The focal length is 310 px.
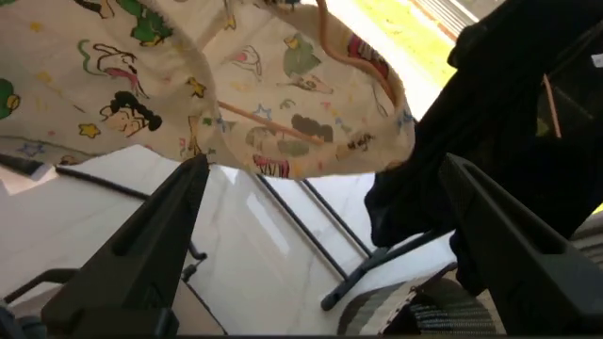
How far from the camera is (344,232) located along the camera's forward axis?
1.13 m

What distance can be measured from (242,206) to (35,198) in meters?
0.66

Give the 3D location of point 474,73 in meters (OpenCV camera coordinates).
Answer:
(0.315, -0.171, 0.543)

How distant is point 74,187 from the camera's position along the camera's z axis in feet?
3.31

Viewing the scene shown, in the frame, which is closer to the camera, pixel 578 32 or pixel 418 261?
pixel 578 32

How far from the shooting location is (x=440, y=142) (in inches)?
23.47

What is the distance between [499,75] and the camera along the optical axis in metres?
0.51

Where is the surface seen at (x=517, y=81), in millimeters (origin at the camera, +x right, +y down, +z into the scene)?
(353, -141, 486)

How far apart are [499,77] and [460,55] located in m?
0.10

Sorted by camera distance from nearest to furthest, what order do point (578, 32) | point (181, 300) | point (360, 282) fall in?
point (578, 32) → point (181, 300) → point (360, 282)

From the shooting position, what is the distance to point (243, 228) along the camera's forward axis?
1073mm

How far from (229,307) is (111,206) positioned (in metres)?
0.51

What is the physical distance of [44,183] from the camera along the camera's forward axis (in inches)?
39.18

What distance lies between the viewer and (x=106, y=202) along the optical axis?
100.8cm

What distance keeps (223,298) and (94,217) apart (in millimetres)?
499

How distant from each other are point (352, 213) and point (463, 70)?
0.69 m

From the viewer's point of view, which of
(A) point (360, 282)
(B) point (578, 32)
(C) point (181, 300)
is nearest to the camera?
(B) point (578, 32)

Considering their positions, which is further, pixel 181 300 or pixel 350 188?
pixel 350 188

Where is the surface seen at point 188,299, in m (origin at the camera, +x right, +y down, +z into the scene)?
(-0.280, 0.334, 0.773)

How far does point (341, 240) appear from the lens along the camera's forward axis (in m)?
1.11

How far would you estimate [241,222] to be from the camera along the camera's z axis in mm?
1080

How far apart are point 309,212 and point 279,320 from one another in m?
0.38

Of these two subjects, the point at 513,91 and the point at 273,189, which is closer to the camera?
the point at 513,91
